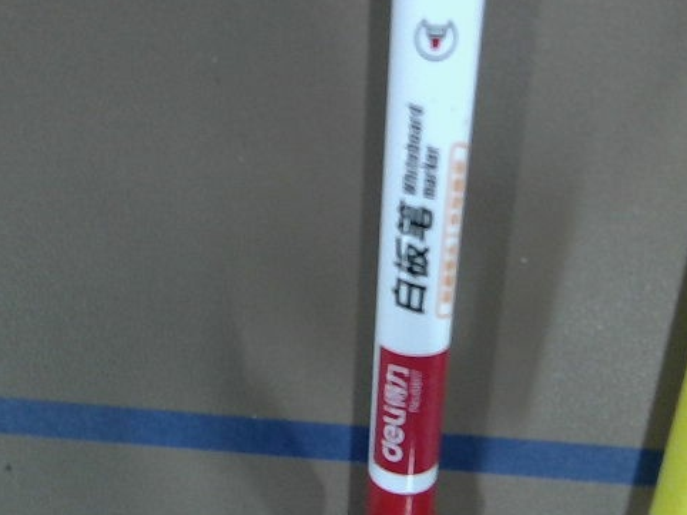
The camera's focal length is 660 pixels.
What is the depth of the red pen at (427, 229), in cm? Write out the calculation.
Actual size ~ 1.5 cm
Endpoints: (381, 227), (461, 232)
Apparent size = sqrt((461 - 381)**2 + (232 - 227)**2) = 80 px
Distance = focal length * actual size / apparent size = 660 * 1.5 / 80 = 12.4 cm
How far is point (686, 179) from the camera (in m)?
0.128
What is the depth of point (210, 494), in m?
0.159
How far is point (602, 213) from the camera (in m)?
0.131
